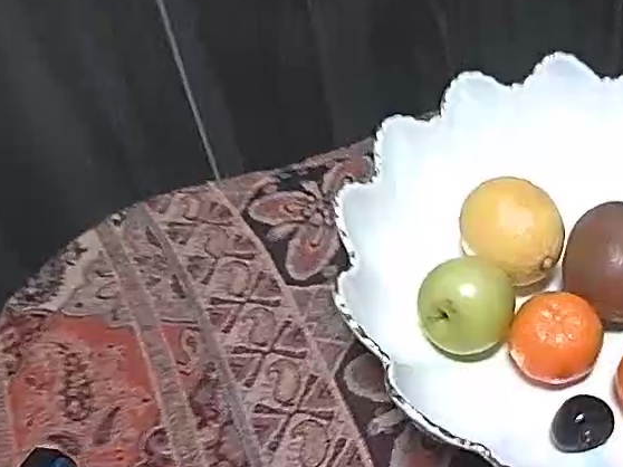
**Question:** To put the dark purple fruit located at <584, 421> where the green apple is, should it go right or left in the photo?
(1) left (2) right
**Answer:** 1

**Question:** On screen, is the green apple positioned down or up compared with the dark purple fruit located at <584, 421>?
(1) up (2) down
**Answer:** 1

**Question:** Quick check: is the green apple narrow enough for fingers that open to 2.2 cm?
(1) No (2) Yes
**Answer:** 1

